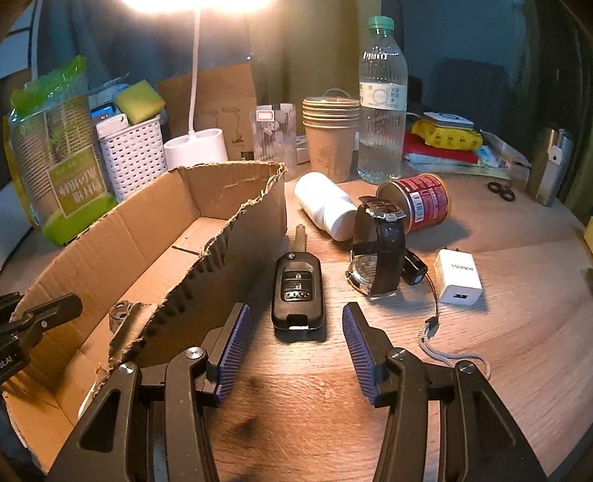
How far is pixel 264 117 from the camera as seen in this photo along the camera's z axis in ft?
0.865

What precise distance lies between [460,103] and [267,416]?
0.779m

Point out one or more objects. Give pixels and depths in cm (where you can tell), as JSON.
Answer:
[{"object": "wooden tabletop", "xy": [493, 340]}, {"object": "car key", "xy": [298, 292], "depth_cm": 16.0}]

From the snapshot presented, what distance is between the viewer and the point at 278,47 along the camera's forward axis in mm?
338

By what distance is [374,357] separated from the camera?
7.7 centimetres

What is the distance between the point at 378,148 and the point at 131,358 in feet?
1.052

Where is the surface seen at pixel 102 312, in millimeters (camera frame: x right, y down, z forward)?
(-170, 62, 150)

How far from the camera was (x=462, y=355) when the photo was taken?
0.401 ft

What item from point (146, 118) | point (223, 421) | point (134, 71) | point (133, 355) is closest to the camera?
point (133, 355)

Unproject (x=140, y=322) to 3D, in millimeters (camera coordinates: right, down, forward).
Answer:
(-62, 33, 77)

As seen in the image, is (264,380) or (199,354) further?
(264,380)

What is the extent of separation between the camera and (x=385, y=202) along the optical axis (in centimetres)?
15.5

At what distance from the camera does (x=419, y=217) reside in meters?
0.193

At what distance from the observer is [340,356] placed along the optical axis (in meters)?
0.136

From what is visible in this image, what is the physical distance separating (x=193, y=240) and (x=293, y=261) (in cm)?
11.1

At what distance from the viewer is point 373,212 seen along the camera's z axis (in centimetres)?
14.6

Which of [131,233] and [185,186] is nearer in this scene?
[131,233]

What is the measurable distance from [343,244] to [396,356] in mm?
150
